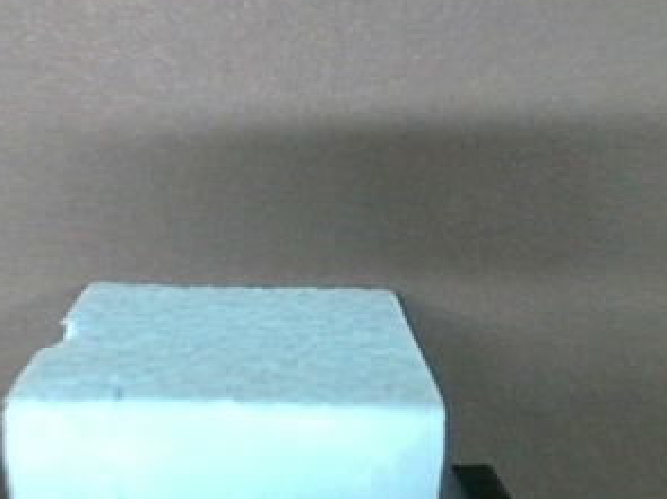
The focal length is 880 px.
(1) Tell me the distance from the viewpoint to the surface at column 206, row 190.
Solution: 15.9 cm
(2) Any blue block in view?
Solution: yes
